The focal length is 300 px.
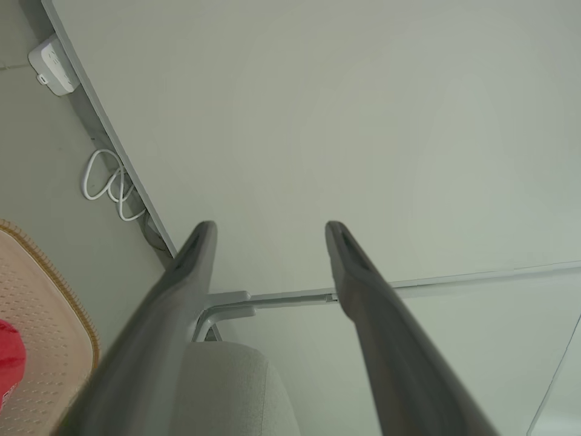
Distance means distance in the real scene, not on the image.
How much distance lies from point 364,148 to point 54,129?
2.124ft

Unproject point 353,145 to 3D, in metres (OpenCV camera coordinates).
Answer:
(0.134, -0.156, 0.635)

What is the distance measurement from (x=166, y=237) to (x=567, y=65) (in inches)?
37.98

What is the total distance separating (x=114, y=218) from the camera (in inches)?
28.14

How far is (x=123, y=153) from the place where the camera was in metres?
0.666

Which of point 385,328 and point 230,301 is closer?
point 385,328

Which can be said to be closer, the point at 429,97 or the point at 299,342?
the point at 429,97

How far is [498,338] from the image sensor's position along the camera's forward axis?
38.98 inches

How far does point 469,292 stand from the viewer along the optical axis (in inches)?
34.45

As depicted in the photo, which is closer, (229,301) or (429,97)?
(429,97)

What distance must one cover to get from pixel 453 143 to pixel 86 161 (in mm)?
811

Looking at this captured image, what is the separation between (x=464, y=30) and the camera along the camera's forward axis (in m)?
0.506

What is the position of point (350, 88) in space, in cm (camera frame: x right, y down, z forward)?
(11.6, -25.2, 56.8)

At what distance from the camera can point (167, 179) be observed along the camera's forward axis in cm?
70.1

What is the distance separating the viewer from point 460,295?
0.885 metres

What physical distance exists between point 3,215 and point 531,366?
5.179ft

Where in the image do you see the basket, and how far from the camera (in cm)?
(15, 284), 37.2 cm

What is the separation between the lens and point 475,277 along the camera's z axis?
839mm
